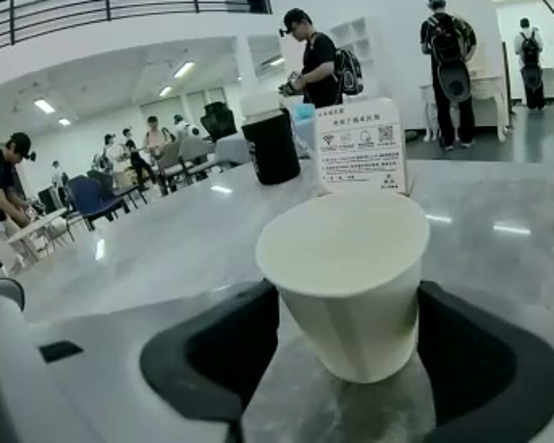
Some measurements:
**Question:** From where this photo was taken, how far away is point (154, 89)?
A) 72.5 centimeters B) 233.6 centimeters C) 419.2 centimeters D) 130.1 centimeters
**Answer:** C)

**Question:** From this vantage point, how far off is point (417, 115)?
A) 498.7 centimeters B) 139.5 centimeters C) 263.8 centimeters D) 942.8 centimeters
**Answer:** C)

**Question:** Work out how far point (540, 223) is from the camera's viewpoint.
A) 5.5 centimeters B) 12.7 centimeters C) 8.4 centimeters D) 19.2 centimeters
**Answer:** B)

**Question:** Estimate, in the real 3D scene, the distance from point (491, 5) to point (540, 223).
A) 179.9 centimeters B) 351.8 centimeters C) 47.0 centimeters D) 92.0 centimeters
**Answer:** B)

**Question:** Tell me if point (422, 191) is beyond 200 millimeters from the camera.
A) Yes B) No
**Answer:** A)

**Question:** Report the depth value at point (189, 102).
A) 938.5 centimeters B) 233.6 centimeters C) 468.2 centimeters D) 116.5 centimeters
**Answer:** C)

